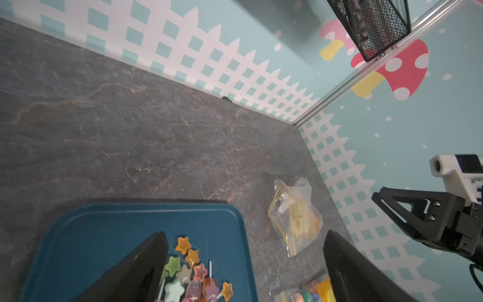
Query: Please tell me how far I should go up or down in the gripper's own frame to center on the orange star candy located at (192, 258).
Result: Down 0.164 metres.
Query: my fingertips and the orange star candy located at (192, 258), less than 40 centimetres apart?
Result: Yes.
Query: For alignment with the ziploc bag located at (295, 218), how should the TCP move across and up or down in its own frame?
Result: Right 0.134 metres and down 0.263 metres.
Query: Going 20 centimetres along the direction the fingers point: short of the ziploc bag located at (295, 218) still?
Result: Yes.
